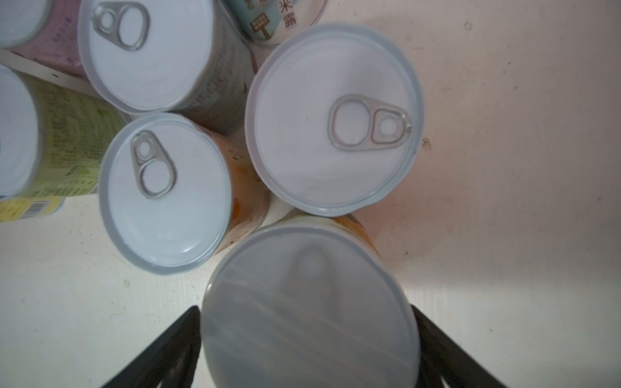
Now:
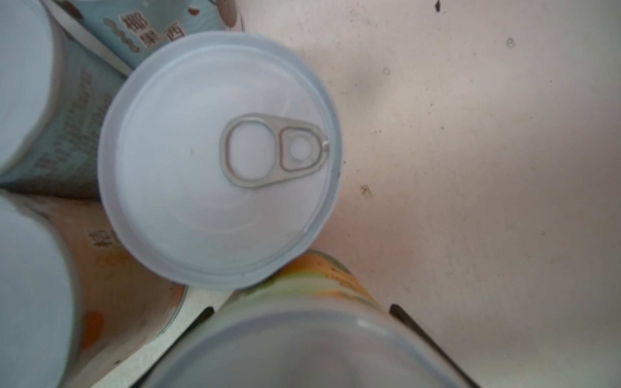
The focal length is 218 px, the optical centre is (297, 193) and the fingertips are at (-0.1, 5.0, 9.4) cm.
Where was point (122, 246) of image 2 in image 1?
[249, 165]
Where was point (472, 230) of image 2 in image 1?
[522, 187]
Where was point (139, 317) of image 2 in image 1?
[250, 214]
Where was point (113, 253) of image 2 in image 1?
[240, 166]
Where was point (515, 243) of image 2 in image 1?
[564, 203]
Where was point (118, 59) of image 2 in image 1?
[232, 14]
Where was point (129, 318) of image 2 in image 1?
[248, 211]
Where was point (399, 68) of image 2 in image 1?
[482, 22]
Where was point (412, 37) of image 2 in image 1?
out of view
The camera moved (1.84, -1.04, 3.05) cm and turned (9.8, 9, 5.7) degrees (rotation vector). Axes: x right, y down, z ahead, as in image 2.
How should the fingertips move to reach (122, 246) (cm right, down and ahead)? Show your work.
Same point in image 1: (249, 165)
Lens distortion: small
With the camera's turn undone = (249, 165) rotated by (-9.8, -9, -5.7) degrees = (211, 209)
Shift in x = 211 − 122 = 89 px
Pixels from centre = 211 − 297 = -86 px
Depth = (focal length × move right − pixels from centre × move ahead) ÷ shift = (218 × 1.84 − (-86) × 3.05) ÷ 89 = (401.12 − (-262.3)) ÷ 89 = 663.42 ÷ 89 = 7.5 cm
Right of the camera = (x − centre x) × depth ÷ focal length = (122 − 297) × 7.5 ÷ 218 = -6.0 cm
Down from the camera = (y − centre y) × depth ÷ focal length = (246 − 193) × 7.5 ÷ 218 = 1.8 cm
From the fingertips = (right, down, depth) − fingertips = (-6.0, 1.8, 7.5) − (-0.1, 5.0, 9.4) = (-5.9, -3.2, -1.9) cm
Between the fingers? no
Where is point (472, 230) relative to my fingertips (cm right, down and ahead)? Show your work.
Same point in image 1: (522, 187)
Lens distortion: small, but non-square pixels can throw off triangulation
Depth ≈ 12.2 cm
Right of the camera = (x − centre x) × depth ÷ focal length = (472 − 297) × 12.2 ÷ 218 = 9.8 cm
Down from the camera = (y − centre y) × depth ÷ focal length = (230 − 193) × 12.2 ÷ 218 = 2.1 cm
From the fingertips = (right, down, depth) − fingertips = (9.8, 2.1, 12.2) − (-0.1, 5.0, 9.4) = (9.9, -2.9, 2.8) cm
Between the fingers? no
